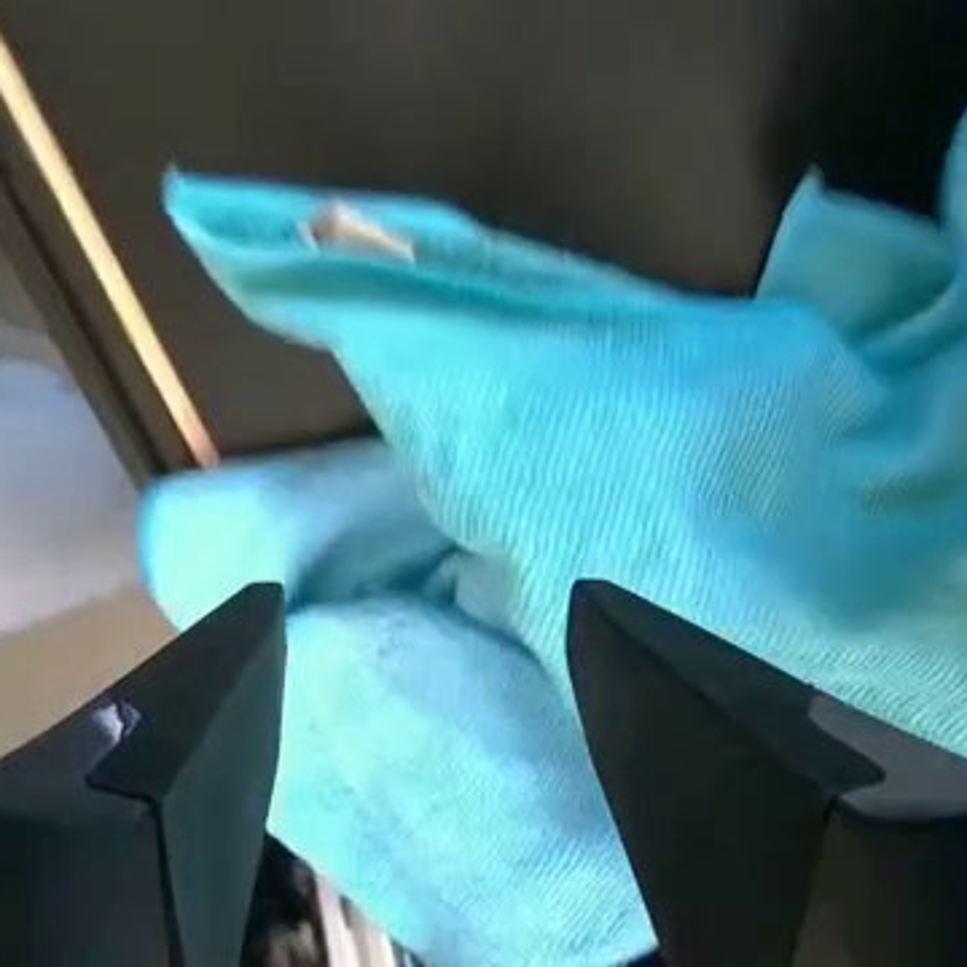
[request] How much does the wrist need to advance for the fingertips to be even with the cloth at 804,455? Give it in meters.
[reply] Approximately 0.074 m
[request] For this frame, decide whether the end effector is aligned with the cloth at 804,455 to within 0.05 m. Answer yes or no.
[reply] No
